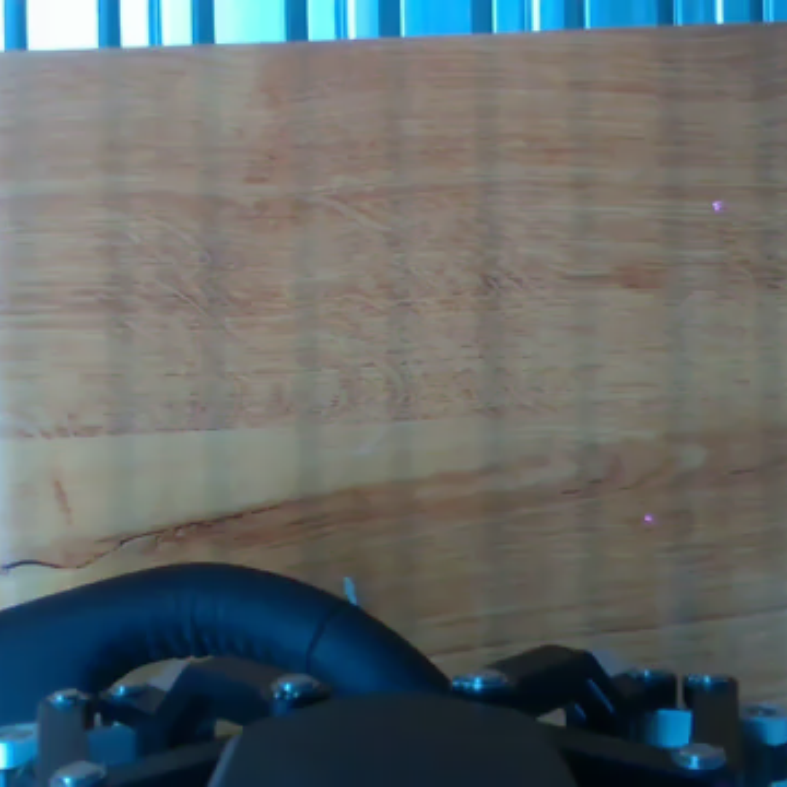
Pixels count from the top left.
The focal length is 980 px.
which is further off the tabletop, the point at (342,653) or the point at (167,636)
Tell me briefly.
It's the point at (342,653).

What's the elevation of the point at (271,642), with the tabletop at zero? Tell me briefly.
Its height is 103 mm.

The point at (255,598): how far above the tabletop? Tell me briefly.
Its height is 96 mm.

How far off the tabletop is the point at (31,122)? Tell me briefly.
It's 0 mm up.

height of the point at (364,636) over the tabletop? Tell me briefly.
Its height is 114 mm.

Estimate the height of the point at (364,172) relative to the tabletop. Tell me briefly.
Its height is 0 mm.

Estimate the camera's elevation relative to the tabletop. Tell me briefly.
The camera is at 425 mm.

